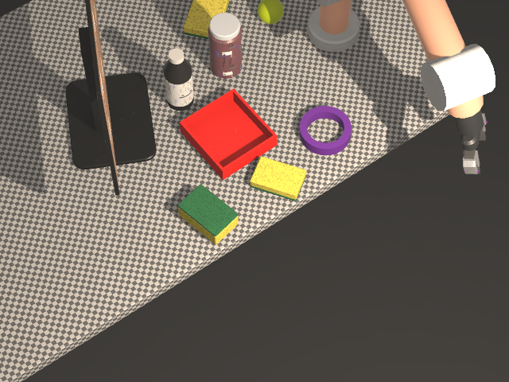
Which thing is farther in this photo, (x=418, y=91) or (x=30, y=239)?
(x=418, y=91)

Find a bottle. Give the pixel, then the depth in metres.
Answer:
(178, 81), 2.559 metres

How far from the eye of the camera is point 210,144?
260.1 cm

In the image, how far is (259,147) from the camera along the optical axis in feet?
8.402

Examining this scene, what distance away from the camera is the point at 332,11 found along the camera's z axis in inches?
104.02

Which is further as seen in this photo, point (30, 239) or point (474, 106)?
point (30, 239)

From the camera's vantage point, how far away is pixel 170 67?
2.544 m

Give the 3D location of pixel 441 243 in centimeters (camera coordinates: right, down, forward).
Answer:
(50.9, 14.2, 348.9)

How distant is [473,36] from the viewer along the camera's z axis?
3.853 m

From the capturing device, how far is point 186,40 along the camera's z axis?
8.991 feet

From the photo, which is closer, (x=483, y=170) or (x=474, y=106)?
(x=474, y=106)

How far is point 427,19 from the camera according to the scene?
209.5cm

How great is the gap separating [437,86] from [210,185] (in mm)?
642

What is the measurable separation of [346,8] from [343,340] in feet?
3.408

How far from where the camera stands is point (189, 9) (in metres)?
2.752

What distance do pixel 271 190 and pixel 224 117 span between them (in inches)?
8.11

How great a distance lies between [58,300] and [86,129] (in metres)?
0.384

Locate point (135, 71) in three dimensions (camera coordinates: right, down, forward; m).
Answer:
(-0.251, -0.253, 2.700)
